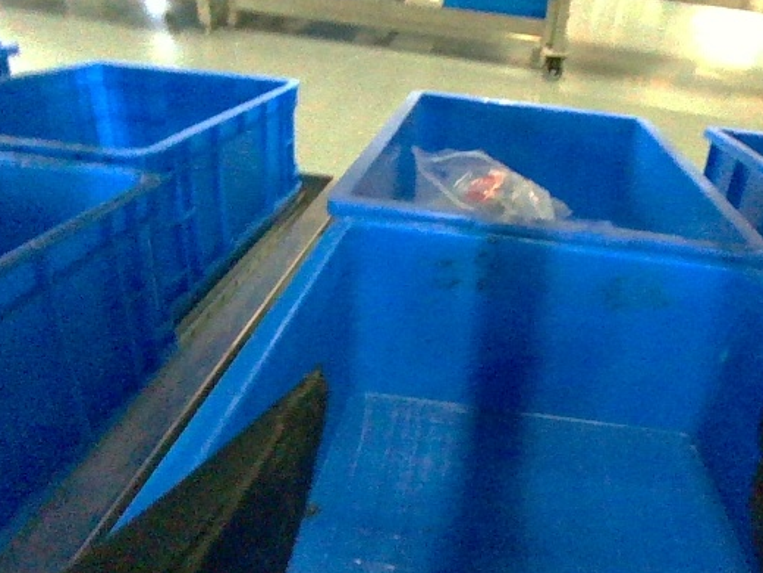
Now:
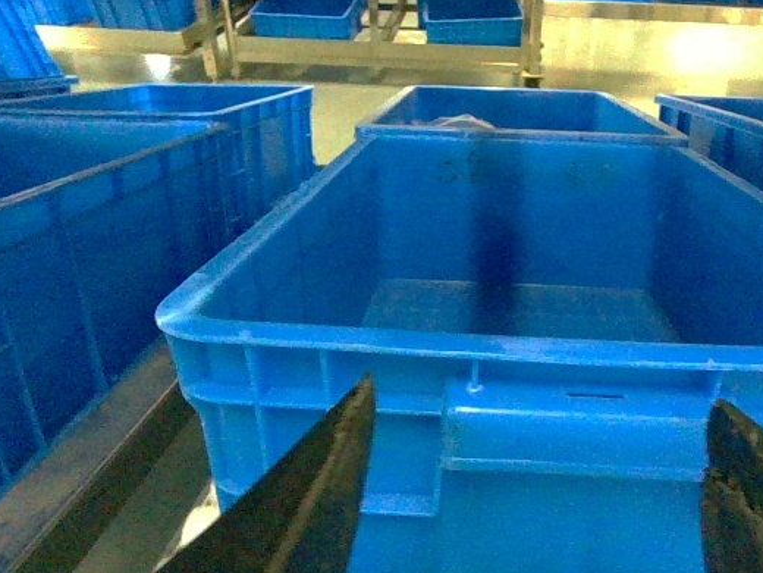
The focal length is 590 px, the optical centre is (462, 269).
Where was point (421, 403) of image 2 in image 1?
out of view
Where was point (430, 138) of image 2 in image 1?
[427, 230]
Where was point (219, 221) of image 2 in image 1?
[142, 307]
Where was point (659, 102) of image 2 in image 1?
[709, 138]
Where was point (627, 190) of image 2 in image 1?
[682, 317]
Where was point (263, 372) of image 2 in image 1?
out of view
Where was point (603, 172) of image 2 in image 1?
[654, 293]
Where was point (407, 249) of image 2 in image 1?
[386, 360]
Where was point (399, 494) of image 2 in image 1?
out of view
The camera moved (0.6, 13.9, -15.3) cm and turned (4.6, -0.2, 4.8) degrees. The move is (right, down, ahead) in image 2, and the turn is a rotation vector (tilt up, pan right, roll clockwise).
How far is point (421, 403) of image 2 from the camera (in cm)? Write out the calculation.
Same point in image 1: out of view, so can't triangulate
Depth ~ 20.6 cm
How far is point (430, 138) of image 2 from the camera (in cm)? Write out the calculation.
Same point in image 1: (427, 230)
Lens distortion: small
Without the rotation = (427, 230) rotated by (-4.6, 0.2, -4.8) degrees = (428, 280)
Parallax in y = 280 - 138 = 142 px
Pixels from centre = 280 - 269 = 11 px
Depth = (focal length * move down - pixels from centre * move ahead) / parallax = (590 * 13.9 - 11 * (-15.3)) / 142 = (8201 - (-168.3)) / 142 = 8369.3 / 142 = 58.9 cm
